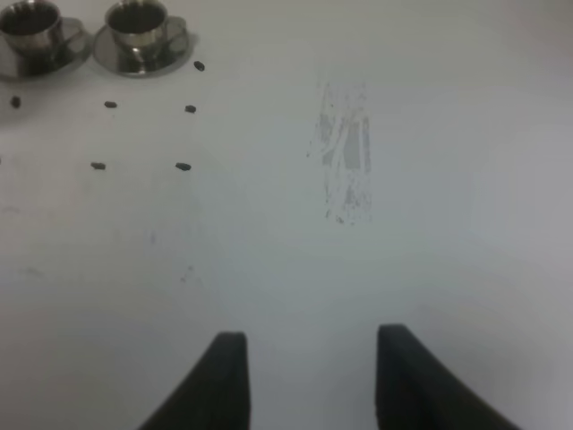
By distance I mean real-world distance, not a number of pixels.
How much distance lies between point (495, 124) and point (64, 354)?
402 millimetres

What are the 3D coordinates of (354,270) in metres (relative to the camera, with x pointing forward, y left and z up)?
(0.403, -0.052, -0.038)

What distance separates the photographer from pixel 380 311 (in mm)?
384

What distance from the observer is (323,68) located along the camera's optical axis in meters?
0.536

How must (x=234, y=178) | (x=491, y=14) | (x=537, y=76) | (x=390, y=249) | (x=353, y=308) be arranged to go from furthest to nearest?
(x=491, y=14), (x=537, y=76), (x=234, y=178), (x=390, y=249), (x=353, y=308)

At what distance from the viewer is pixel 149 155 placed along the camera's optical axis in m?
0.466

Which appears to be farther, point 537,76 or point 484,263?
point 537,76

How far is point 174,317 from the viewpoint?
0.379 meters

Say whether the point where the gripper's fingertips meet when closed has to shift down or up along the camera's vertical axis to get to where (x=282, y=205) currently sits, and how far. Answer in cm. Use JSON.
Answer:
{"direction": "up", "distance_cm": 4.1}

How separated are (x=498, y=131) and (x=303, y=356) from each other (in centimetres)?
27.7

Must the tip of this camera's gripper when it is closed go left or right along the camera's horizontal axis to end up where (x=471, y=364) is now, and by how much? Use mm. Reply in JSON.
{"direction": "right", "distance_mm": 120}

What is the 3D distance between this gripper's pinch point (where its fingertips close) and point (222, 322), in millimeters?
265

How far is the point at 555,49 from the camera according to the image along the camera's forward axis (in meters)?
0.557

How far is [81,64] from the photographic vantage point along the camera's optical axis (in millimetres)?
532

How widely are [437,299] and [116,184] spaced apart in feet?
0.883

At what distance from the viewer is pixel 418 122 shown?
494 mm

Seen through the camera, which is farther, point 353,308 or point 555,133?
point 555,133

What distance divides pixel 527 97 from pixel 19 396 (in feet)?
1.726

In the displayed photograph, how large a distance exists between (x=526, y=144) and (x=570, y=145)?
0.038m

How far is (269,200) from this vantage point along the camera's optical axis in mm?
440

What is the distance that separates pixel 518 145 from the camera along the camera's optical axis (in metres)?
0.479

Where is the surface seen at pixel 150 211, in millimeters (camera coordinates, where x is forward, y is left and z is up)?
(432, 107, 6)

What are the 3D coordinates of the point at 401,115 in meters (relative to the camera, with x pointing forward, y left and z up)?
(0.499, -0.108, 0.096)

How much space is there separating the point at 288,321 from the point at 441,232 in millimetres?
142

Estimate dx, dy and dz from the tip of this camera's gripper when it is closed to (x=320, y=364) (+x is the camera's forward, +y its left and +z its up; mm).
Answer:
(241, -19, -66)

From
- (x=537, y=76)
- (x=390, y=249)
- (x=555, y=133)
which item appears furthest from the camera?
(x=537, y=76)

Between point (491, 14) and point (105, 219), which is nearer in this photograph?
point (105, 219)
